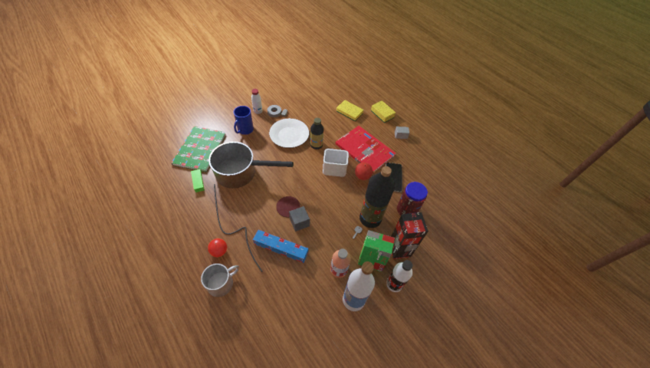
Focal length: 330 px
How far away does the bottle at pixel [359, 287] sit from the point where this was shot in cm? A rough figure will do.
92 cm
what is the distance from camera to the pot at pixel [236, 162] minus the distance to the box at pixel [408, 234]
Measure in cm. A rough figure will do.
37 cm
depth from camera for point [463, 249]
Measure in cm. A rough figure will do.
123 cm
Estimate, in the real 3D scene, the distance from the bottle at pixel [359, 287] to the pot at pixel [236, 162]. Measure in cm. A rough figure will do.
78 cm
How far from the camera would you say point [254, 240] is in cm? A rough figure will do.
117 cm
Camera distance of point [415, 221] in cm? A rough figure will do.
105 cm
